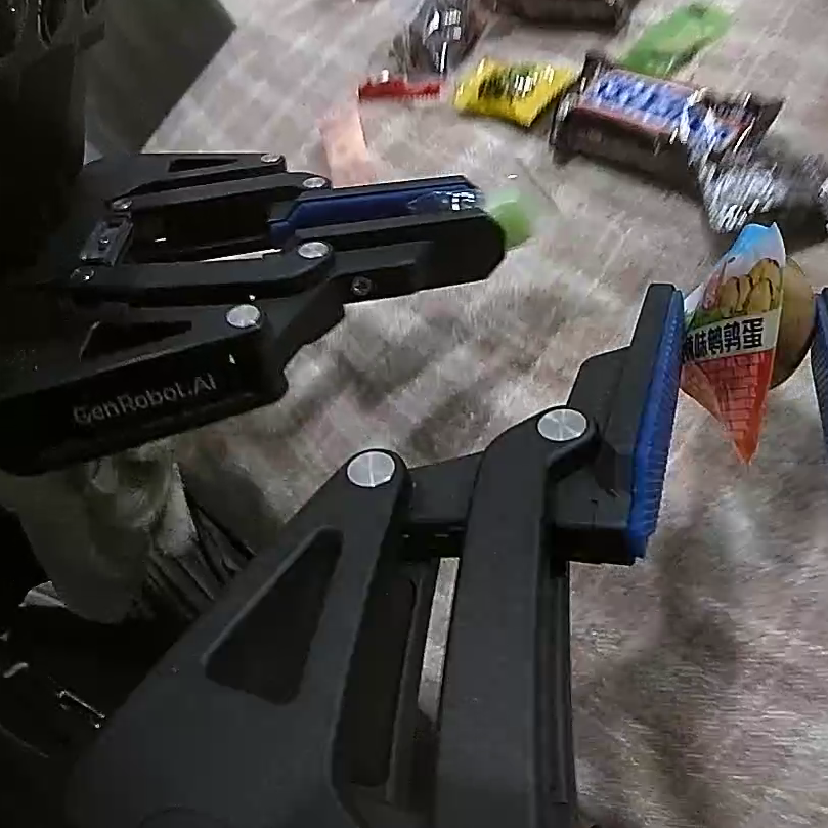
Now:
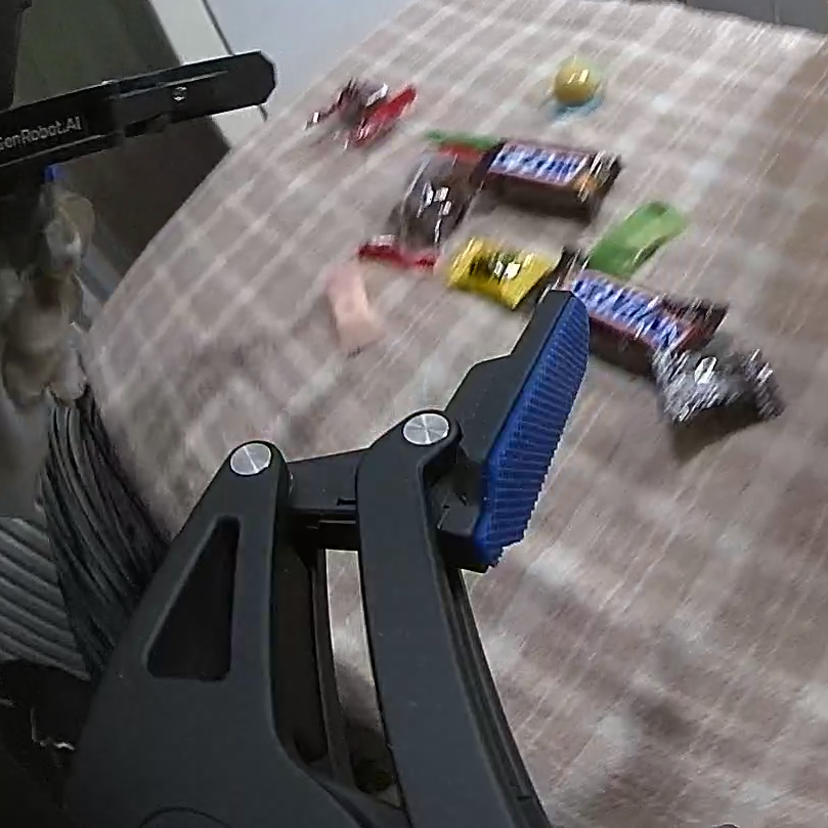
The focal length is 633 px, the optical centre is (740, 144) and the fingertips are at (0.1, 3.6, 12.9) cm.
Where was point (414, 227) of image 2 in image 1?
[418, 56]
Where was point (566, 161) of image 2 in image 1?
out of view
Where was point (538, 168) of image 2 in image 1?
out of view
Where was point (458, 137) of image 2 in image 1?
out of view
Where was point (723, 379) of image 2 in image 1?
[779, 180]
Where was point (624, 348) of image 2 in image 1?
[658, 153]
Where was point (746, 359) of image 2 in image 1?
[807, 164]
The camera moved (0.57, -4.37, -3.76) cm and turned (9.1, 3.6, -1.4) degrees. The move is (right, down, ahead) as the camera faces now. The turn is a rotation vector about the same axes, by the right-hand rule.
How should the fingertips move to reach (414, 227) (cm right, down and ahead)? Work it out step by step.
In image 1: (418, 56)
Lens distortion: too large to triangulate
Depth by eye ≈ 27.5 cm
Right of the camera ≈ -15.8 cm
Down from the camera ≈ 4.0 cm
From the fingertips = (right, down, depth) − fingertips = (-15.8, 4.0, 27.5) − (0.1, 3.6, 12.9) = (-15.9, 0.4, 14.6) cm
Is that point where the fingertips would close? no
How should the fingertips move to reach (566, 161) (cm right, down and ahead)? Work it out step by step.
In image 1: out of view, so can't triangulate
Depth by eye ≈ 29.3 cm
Right of the camera ≈ -8.3 cm
Down from the camera ≈ 0.8 cm
From the fingertips = (right, down, depth) − fingertips = (-8.3, 0.8, 29.3) − (0.1, 3.6, 12.9) = (-8.4, -2.8, 16.4) cm
Is that point where the fingertips would close? no
